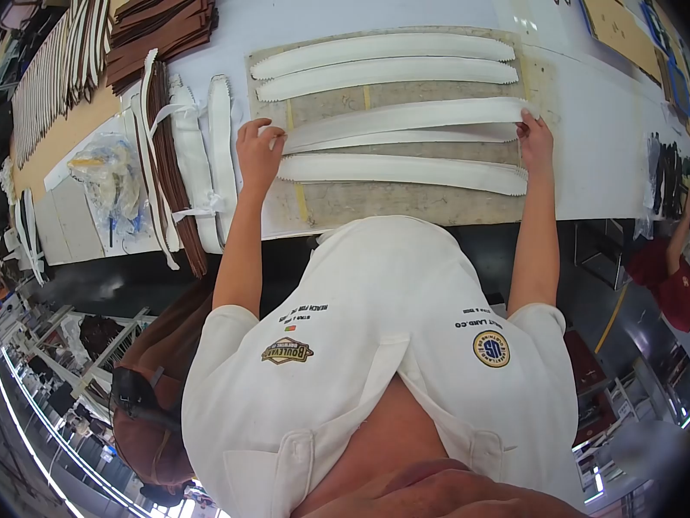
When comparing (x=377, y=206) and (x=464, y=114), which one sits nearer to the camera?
(x=464, y=114)

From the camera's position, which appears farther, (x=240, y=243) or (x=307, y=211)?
(x=307, y=211)

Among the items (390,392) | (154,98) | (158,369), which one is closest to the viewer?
(390,392)

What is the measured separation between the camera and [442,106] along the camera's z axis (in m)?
0.43

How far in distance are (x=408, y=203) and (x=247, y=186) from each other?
335 millimetres

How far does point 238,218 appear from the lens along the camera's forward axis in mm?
434

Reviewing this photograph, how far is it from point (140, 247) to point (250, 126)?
0.56 meters

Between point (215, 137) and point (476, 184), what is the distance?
581 mm

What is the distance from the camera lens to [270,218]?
0.59 meters

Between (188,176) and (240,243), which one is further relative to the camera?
(188,176)

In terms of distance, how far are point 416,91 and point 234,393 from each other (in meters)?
0.57

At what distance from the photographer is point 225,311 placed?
0.34 metres

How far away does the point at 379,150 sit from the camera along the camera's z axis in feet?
1.67

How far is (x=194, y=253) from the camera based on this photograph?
59.5cm

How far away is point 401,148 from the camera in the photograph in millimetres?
505

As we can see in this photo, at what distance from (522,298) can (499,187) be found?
0.940 ft

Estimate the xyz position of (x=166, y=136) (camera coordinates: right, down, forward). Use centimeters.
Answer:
(-40.7, -27.9, 45.9)

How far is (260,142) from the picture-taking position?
42.1 cm

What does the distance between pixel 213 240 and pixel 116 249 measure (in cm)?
45.3

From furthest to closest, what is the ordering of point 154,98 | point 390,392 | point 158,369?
point 158,369
point 154,98
point 390,392

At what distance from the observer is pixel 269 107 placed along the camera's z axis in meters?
0.47

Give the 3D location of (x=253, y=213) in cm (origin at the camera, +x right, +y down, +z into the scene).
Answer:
(-15.8, -7.9, 43.8)

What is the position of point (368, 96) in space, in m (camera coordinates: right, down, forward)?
(0.051, -0.322, 0.459)
